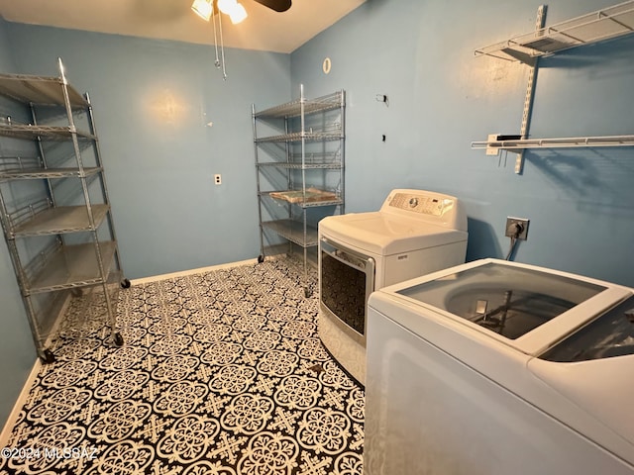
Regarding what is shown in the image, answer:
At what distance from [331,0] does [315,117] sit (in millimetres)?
1062

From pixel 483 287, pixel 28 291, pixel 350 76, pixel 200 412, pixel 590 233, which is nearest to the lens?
pixel 483 287

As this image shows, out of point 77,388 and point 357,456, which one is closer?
point 357,456

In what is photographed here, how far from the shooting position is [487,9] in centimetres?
159

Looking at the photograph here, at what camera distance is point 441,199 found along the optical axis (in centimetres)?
181

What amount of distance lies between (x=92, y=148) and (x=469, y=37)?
3205 millimetres

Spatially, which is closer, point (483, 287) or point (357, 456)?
point (483, 287)

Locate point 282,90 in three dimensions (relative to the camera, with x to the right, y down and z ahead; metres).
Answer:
(-0.40, -1.71, 3.64)

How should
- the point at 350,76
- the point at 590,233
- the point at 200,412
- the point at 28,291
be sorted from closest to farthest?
1. the point at 590,233
2. the point at 200,412
3. the point at 28,291
4. the point at 350,76

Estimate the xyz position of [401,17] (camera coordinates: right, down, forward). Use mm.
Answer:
(566, -1473, 2094)

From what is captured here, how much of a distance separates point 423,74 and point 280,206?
2.35 meters

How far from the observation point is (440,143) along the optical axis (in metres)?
1.96

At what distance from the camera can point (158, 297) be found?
2.98 meters

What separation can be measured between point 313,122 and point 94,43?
2.05 m

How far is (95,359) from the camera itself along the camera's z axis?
2.11 meters

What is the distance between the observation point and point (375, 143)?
250 centimetres

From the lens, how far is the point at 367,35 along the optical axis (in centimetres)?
241

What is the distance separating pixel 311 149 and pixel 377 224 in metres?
1.77

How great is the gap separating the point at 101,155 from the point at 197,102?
1.05 meters

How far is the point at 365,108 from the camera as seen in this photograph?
256 cm

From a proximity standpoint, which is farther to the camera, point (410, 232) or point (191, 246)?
point (191, 246)

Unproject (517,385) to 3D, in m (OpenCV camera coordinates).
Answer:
(0.41, 0.31, 0.65)

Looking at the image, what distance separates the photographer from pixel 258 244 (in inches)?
153
